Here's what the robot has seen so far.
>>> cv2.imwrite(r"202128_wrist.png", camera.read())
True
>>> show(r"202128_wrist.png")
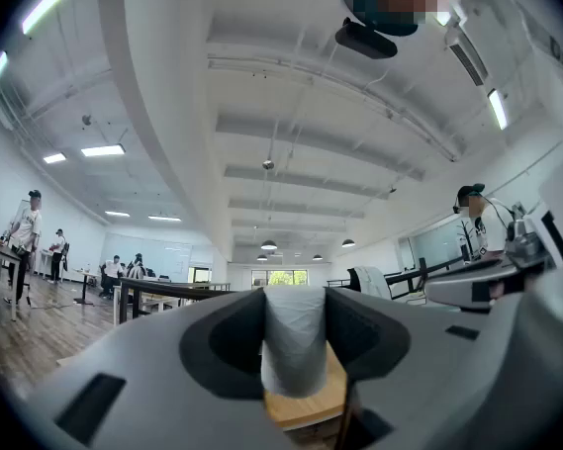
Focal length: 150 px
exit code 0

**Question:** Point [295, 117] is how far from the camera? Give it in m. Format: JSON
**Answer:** {"value_m": 2.25}

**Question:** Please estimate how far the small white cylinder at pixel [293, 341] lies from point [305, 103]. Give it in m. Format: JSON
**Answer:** {"value_m": 2.82}

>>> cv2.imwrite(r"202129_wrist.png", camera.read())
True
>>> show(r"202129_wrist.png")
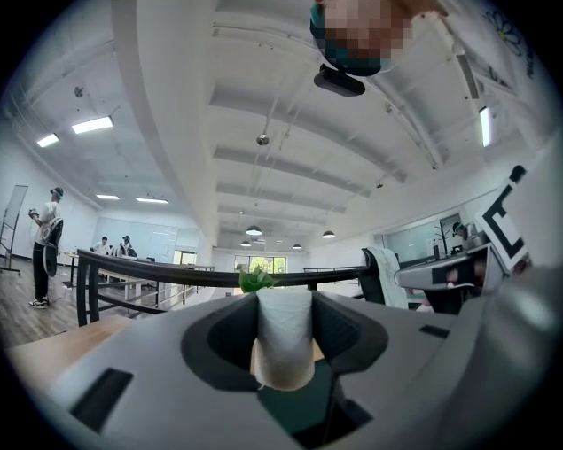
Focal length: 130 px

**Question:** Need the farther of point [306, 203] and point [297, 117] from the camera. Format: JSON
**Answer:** {"value": "point [306, 203]"}

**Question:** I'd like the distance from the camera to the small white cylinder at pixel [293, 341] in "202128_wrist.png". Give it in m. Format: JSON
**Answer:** {"value_m": 0.08}

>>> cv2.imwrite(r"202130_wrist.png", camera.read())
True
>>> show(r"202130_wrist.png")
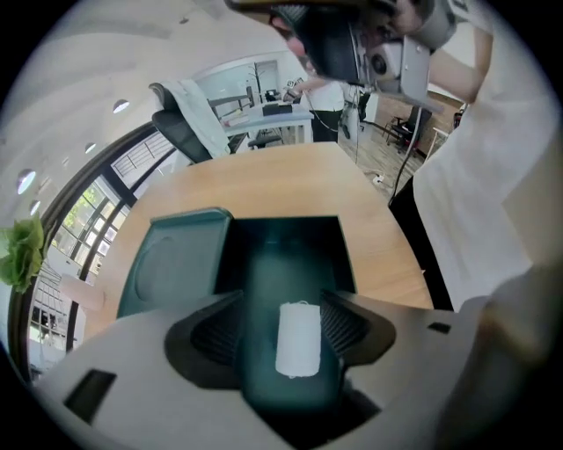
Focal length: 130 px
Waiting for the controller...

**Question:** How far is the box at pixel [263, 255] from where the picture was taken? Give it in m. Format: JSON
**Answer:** {"value_m": 0.18}

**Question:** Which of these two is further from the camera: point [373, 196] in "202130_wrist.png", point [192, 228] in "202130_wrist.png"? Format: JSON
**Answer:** {"value": "point [373, 196] in \"202130_wrist.png\""}

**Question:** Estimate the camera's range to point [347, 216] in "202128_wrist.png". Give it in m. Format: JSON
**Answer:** {"value_m": 5.34}

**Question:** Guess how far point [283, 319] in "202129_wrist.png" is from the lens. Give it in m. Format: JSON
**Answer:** {"value_m": 0.08}

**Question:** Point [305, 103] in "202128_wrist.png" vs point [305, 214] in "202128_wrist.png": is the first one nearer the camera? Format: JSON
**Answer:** {"value": true}

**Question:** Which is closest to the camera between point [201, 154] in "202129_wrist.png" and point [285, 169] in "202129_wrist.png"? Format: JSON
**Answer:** {"value": "point [201, 154] in \"202129_wrist.png\""}

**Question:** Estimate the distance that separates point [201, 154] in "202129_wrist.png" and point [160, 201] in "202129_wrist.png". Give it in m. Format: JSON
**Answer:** {"value_m": 2.77}

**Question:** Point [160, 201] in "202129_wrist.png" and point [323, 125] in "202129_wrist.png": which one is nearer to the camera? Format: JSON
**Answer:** {"value": "point [323, 125] in \"202129_wrist.png\""}

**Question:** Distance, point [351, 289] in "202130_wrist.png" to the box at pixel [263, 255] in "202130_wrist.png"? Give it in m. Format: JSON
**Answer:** {"value_m": 0.12}

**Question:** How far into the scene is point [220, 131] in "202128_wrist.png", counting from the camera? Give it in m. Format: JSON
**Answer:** {"value_m": 2.31}

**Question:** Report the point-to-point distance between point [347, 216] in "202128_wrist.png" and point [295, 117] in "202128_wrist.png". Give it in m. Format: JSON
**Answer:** {"value_m": 4.15}

